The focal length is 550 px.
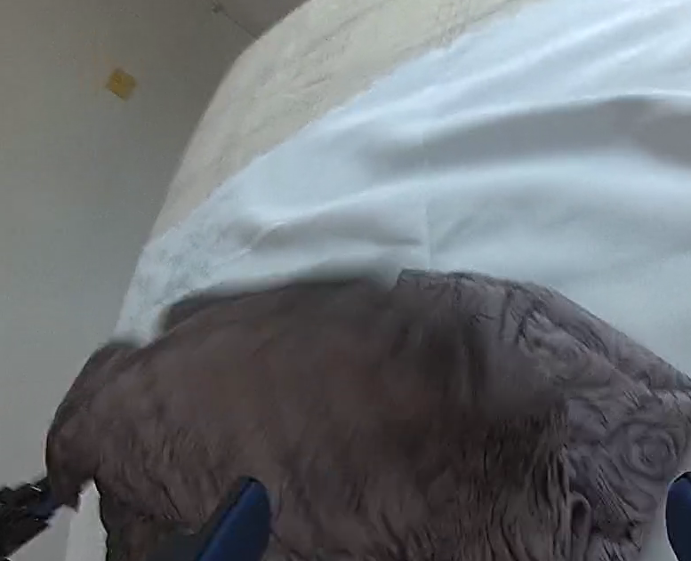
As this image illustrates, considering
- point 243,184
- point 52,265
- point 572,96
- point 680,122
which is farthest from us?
point 52,265

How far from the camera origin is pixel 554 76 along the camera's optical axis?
346mm

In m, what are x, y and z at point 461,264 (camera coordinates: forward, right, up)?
(0.331, 0.070, 0.010)

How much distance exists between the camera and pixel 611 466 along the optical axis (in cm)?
18.9

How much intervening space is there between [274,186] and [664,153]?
0.427 meters

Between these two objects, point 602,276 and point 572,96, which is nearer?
point 602,276

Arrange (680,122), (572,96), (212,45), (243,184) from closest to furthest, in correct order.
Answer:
1. (680,122)
2. (572,96)
3. (243,184)
4. (212,45)

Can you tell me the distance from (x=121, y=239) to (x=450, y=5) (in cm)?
115.3

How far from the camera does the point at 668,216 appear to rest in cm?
24.1

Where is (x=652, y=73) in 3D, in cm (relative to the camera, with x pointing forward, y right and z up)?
(28.2, 18.0, 13.3)

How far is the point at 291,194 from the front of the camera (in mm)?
553

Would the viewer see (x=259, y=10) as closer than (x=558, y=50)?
No

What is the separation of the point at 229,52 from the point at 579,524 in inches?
71.39

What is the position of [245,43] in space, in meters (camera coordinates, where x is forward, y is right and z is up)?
(1.738, -0.372, 0.802)

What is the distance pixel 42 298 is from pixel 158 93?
2.257ft

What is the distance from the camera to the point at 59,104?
4.382 feet

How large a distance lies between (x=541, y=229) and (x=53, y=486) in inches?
16.16

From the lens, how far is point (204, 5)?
1.643 metres

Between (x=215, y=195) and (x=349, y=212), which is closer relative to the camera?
(x=349, y=212)

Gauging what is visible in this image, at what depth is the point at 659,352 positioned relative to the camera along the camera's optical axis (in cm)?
21.3

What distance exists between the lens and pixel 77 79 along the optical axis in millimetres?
1374

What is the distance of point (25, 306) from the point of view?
121.9cm

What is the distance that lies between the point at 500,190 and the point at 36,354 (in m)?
1.269
